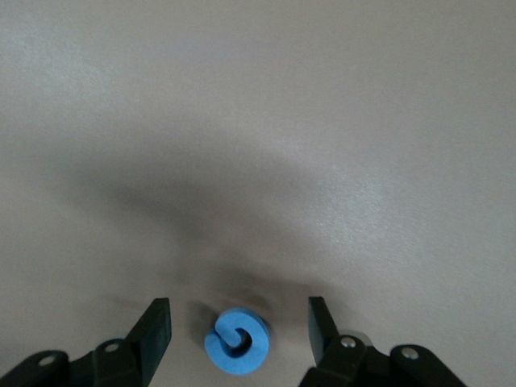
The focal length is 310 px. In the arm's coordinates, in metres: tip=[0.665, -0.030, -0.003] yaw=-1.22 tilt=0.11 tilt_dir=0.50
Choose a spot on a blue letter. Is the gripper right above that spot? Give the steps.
Blue letter: at (237, 341)
Going straight down, the gripper lands at: (239, 308)
Gap right in the picture: about -0.001 m
Gap up in the picture: about -0.015 m
Picture right, in the arm's axes = (cos(yaw), sin(yaw)) = (cos(-1.22), sin(-1.22)) = (0.344, -0.939)
Picture up, in the arm's axes = (-sin(yaw), cos(yaw)) = (0.939, 0.344)
Move = gap right * picture right + gap up * picture up = -0.001 * (0.344, -0.939) + (-0.015) * (0.939, 0.344) = (-0.014, -0.004) m
Goal = tip + move = (0.665, -0.030) + (-0.014, -0.004) = (0.651, -0.034) m
Length of the move = sqrt((-0.014)^2 + (-0.004)^2) = 0.015 m
Lined up (within 0.02 m)? 0.015 < 0.02, so yes
